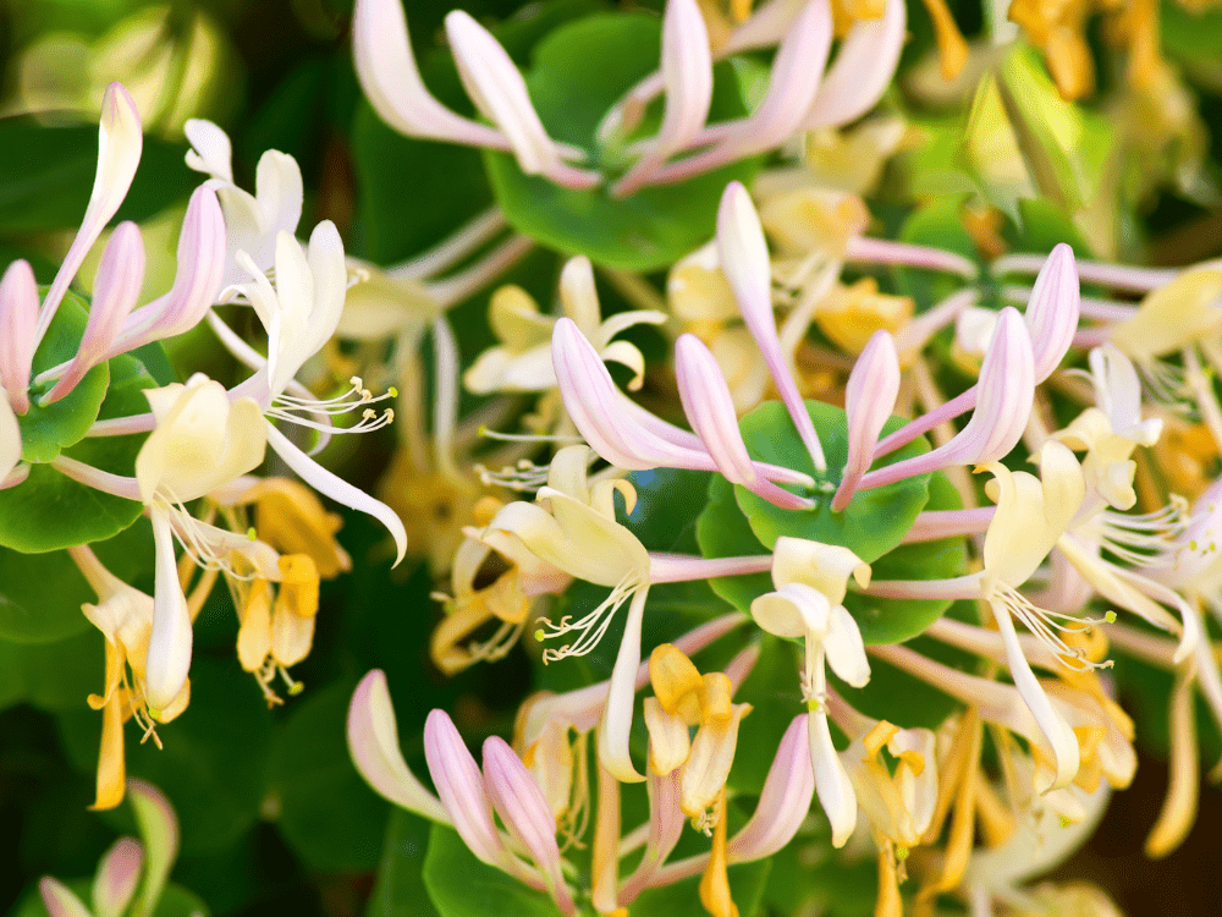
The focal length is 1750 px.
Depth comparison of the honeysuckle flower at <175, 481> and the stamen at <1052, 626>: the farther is the stamen.
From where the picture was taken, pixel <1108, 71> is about 34.4 cm away.
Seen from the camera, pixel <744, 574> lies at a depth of 20.9 cm.
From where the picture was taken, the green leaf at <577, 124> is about 26.7 cm away.
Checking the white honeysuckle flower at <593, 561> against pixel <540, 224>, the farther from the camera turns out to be pixel <540, 224>.
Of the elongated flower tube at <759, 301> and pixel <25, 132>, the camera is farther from pixel <25, 132>.
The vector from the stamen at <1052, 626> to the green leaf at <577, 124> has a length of 10.3 cm.
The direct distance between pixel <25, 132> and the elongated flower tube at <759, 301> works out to 12.5 cm.
